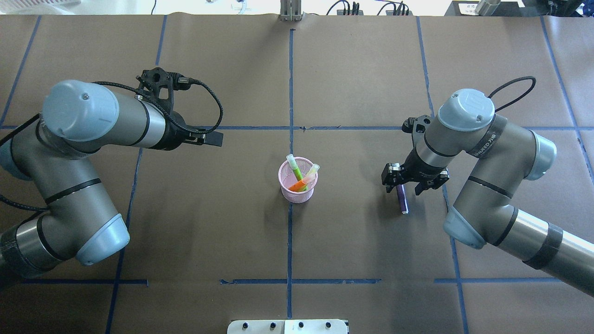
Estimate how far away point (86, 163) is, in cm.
47.5
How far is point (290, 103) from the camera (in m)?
0.929
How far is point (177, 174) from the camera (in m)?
0.851
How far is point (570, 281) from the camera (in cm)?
50.4
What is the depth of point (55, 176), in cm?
44.4
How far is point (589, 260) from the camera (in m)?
0.486
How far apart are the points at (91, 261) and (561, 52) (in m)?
1.315
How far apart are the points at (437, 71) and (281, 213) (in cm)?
63.0
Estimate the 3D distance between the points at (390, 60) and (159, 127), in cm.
73.0
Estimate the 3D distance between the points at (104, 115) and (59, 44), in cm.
81.1
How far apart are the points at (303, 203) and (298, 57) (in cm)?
45.1
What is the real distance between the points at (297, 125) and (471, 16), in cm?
68.6
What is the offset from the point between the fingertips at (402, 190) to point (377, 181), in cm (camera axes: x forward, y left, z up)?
3.0, 5.3, 2.1
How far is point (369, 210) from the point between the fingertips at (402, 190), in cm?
9.6
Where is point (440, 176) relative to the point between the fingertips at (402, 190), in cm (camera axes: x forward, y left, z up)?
-7.7, -6.3, 3.6
